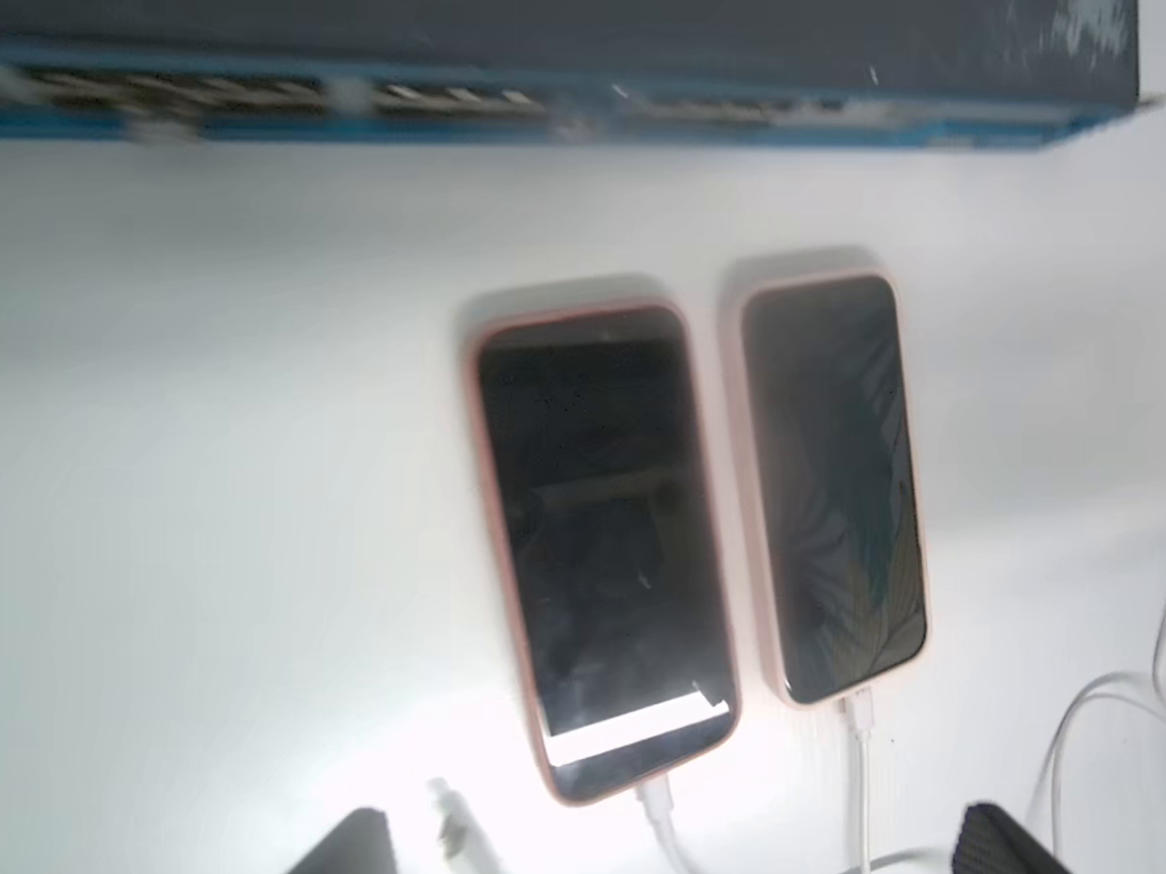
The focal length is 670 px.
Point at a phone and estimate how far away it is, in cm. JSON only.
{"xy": [583, 381], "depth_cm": 21.1}
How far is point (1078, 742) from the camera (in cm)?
33.6
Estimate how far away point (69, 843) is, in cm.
17.1
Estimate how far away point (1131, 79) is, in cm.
25.5
